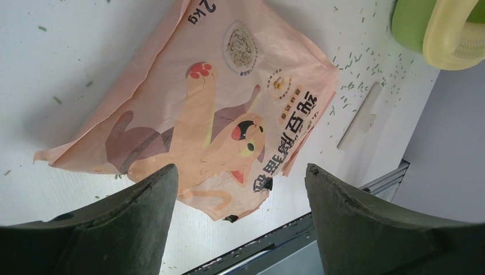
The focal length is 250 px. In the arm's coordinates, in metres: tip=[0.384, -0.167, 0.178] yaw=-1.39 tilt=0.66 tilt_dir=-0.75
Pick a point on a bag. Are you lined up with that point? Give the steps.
Bag: pixel (213, 106)
Going straight down, the gripper lands at: (181, 110)
Gap right in the picture ≈ 0.030 m
Gap up in the picture ≈ 0.000 m
Picture right, in the arm's axes = (cos(yaw), sin(yaw)) = (cos(-1.39), sin(-1.39)) = (0.180, -0.984)
Picture up, in the arm's axes = (-sin(yaw), cos(yaw)) = (0.984, 0.180)
Move = gap right × picture right + gap up × picture up = 0.030 × (0.180, -0.984) + 0.000 × (0.984, 0.180) = (0.005, -0.030) m
New position = tip + move = (0.384, -0.167) + (0.005, -0.030) = (0.389, -0.197) m
Distance to move = √(0.005² + (-0.030)²) = 0.030 m
Lined up (within 0.02 m)? 0.030 ≥ 0.02, so no
